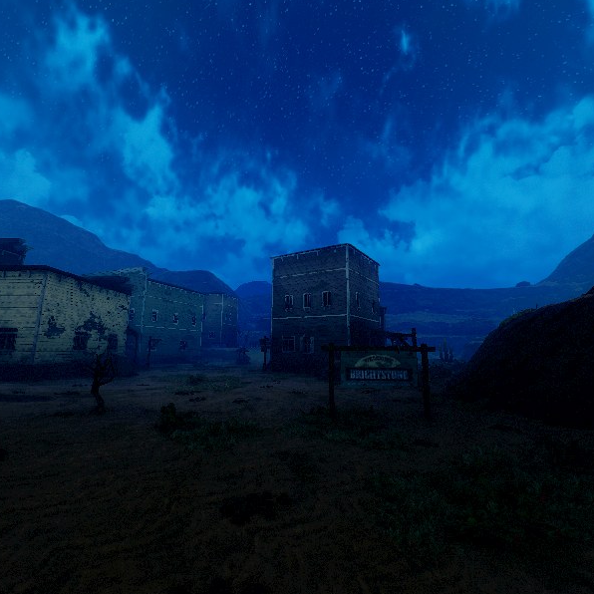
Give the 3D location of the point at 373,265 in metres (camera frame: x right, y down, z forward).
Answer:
(7.87, -3.25, 33.08)

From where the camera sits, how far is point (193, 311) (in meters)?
50.7

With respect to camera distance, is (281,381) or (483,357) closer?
(483,357)

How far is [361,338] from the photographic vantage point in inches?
1127

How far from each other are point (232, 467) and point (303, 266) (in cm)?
2500

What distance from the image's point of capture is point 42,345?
2045 centimetres

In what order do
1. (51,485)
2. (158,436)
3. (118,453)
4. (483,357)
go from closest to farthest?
(51,485), (118,453), (158,436), (483,357)

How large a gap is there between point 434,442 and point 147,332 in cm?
4158

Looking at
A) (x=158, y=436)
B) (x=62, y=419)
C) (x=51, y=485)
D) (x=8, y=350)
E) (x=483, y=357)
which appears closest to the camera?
(x=51, y=485)

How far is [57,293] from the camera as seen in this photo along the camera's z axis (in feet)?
70.8

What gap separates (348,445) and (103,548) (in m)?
5.00

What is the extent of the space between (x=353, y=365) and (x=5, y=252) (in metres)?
35.9

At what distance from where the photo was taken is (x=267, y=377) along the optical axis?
22256 mm

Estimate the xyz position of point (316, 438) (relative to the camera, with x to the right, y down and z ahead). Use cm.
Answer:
(46, 336, 770)

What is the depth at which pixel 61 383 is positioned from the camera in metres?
18.9

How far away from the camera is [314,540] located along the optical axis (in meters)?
3.53

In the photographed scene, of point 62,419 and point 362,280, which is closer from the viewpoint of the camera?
point 62,419

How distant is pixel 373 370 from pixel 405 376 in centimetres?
98

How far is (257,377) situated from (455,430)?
17200mm

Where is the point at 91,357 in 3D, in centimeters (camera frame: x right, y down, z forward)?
(-1639, 480, 2512)

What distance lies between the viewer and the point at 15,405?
10.5 metres

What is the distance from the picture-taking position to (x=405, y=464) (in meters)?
5.94

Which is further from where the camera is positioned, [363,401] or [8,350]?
[8,350]
